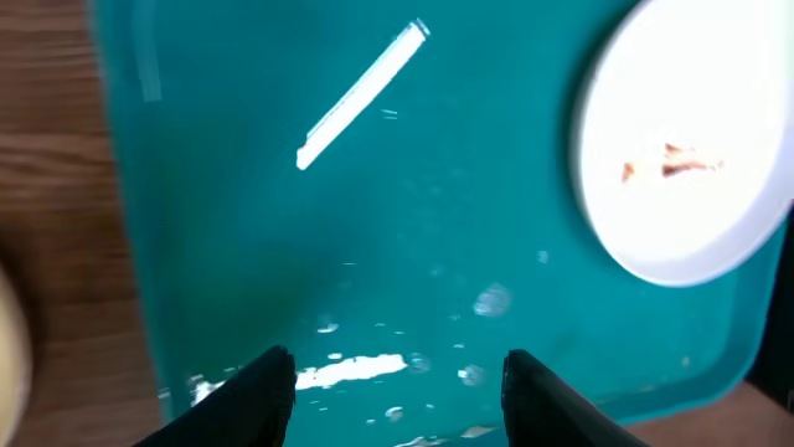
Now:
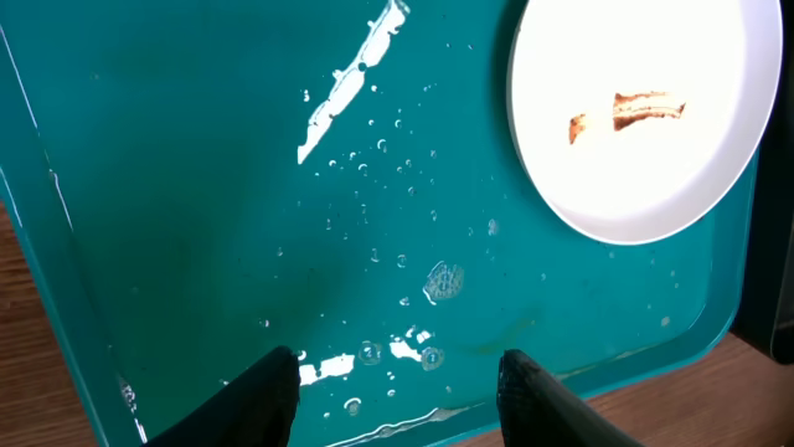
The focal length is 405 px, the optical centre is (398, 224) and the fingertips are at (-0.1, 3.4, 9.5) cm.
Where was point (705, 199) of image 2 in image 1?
[734, 251]
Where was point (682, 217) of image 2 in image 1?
[713, 265]
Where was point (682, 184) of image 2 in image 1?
[715, 234]
